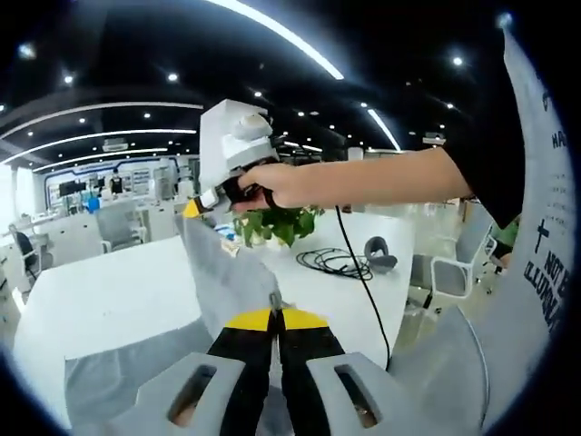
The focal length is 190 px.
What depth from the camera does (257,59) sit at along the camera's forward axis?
2.158 meters

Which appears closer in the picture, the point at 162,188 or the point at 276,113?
the point at 162,188

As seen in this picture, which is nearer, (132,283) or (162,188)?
(132,283)

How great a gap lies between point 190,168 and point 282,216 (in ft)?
20.126

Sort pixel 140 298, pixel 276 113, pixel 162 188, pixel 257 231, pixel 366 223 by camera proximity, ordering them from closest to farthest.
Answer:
1. pixel 140 298
2. pixel 257 231
3. pixel 366 223
4. pixel 162 188
5. pixel 276 113

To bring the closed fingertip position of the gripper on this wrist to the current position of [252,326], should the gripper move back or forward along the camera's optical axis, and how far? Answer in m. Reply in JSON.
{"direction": "back", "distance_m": 0.037}

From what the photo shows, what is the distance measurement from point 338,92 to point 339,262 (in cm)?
376.0

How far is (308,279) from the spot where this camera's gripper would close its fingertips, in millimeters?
533

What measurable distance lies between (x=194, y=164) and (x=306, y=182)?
6.508m

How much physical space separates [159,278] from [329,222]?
1145 mm

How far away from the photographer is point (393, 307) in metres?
0.443

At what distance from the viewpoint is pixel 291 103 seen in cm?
370.6

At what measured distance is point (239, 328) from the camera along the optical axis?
0.276 ft

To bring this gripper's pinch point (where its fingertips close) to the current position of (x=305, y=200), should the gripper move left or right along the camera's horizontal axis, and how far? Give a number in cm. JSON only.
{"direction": "right", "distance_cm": 2.8}

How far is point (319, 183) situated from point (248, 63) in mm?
3236

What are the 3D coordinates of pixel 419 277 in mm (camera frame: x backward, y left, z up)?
(-1058, -950, -389)

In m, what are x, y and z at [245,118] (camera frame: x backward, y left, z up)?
(-0.241, 0.054, 0.145)

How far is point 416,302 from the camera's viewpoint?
1.302 meters

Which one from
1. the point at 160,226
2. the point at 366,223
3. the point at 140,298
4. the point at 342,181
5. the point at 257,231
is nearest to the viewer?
the point at 342,181

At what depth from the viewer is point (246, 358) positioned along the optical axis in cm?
6.2

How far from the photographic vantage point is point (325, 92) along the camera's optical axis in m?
3.189

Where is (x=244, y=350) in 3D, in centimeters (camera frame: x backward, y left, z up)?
(-6.7, 1.7, -5.4)

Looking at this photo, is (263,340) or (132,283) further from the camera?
(132,283)

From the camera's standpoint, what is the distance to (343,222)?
1.380m

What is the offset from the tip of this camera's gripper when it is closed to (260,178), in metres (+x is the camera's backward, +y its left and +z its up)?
(-0.119, 0.027, 0.106)

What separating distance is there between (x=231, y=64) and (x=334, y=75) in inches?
63.34

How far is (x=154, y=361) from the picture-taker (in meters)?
0.247
